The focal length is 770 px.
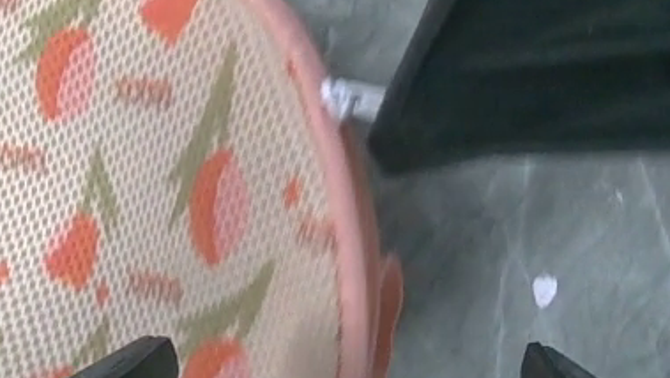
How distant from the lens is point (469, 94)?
163mm

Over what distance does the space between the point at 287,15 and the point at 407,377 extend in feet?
0.448

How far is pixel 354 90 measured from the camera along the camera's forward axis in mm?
180

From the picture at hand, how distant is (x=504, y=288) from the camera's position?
0.875ft

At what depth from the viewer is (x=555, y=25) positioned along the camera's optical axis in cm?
14.7

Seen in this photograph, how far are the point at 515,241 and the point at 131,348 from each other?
0.170 meters

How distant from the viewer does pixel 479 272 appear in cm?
26.8

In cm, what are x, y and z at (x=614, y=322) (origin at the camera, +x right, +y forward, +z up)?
(9.9, 26.2, -4.7)

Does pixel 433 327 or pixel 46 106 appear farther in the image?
pixel 433 327

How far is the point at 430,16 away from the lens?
152 millimetres

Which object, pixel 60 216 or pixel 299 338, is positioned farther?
pixel 60 216

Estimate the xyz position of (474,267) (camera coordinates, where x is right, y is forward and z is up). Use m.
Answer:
(0.050, 0.268, -0.028)

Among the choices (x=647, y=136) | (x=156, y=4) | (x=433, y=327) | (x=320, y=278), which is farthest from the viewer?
(x=433, y=327)

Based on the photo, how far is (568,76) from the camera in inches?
6.00

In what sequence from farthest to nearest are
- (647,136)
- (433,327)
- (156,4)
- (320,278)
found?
(433,327), (156,4), (320,278), (647,136)

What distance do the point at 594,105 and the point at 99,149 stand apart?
133 millimetres

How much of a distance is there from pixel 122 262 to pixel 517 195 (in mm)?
138

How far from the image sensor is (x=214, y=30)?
199 mm

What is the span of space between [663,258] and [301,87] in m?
0.156

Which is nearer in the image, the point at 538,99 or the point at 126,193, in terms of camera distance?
the point at 538,99

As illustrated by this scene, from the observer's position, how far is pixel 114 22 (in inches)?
8.55

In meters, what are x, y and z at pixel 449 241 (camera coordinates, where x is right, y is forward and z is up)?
(0.041, 0.270, -0.019)

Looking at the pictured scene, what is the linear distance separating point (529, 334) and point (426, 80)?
0.135 metres
